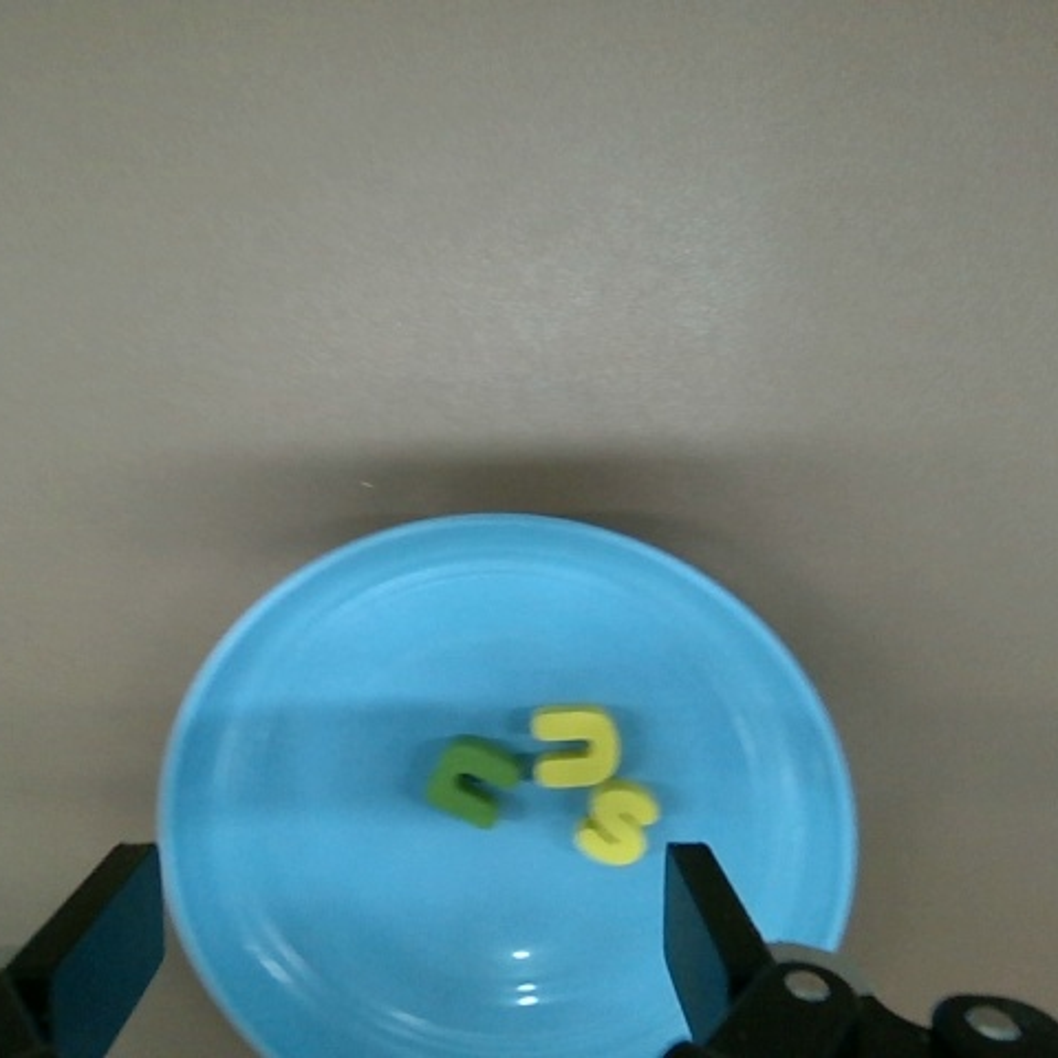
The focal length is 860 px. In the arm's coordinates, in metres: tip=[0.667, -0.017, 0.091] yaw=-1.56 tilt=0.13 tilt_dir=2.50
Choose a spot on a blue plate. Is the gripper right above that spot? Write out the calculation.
Blue plate: at (309, 882)
Spot straight below the gripper: (459, 691)
Gap right in the picture: about -0.047 m
Gap up in the picture: about -0.062 m
Picture right, in the arm's axes = (cos(yaw), sin(yaw)) = (cos(-1.56), sin(-1.56)) = (0.011, -1.000)
Picture up, in the arm's axes = (-sin(yaw), cos(yaw)) = (1.000, 0.011)
Move = gap right * picture right + gap up * picture up = -0.047 * (0.011, -1.000) + (-0.062) * (1.000, 0.011) = (-0.063, 0.046) m
New position = tip + move = (0.667, -0.017) + (-0.063, 0.046) = (0.604, 0.029) m
Distance to move = sqrt((-0.063)^2 + 0.046^2) = 0.078 m
Lined up (within 0.02 m)? 0.078 >= 0.02, so no
